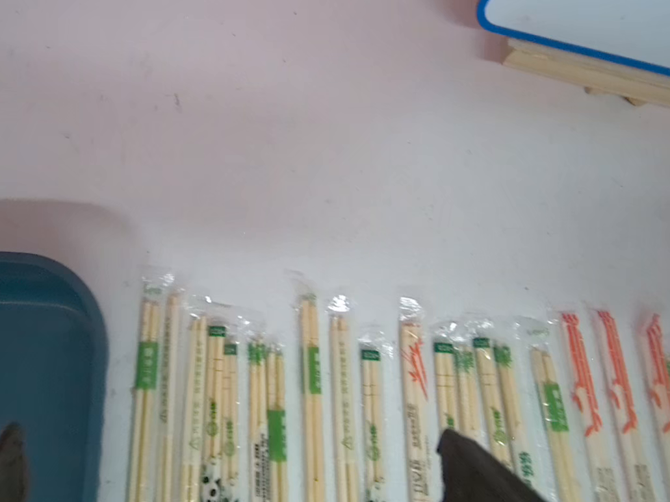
> Can you tell me which is farther away, pixel <60, 441> or pixel <388, 54>?
A) pixel <60, 441>
B) pixel <388, 54>
B)
> Of pixel <433, 119> and pixel <200, 239>, which is a longer way from the camera?
A) pixel <433, 119>
B) pixel <200, 239>
A)
> Can you tell if pixel <594, 121> is more than 20 in away from the camera?
A) Yes
B) No
B)
> From where this photo was taken, how far away is pixel <399, 156>?
A) 19.6 in
B) 13.7 in
C) 9.6 in
B)
> Measure how far pixel <97, 64> and pixel <594, 121> are from each other.
A) 15.6 in
B) 7.9 in
C) 11.1 in
A)
> Work out how far pixel <200, 239> is from pixel <399, 156>.
A) 6.4 in
B) 3.4 in
A)
> what depth is pixel <97, 64> at
A) 11.7 in
B) 6.8 in
C) 20.0 in
A)
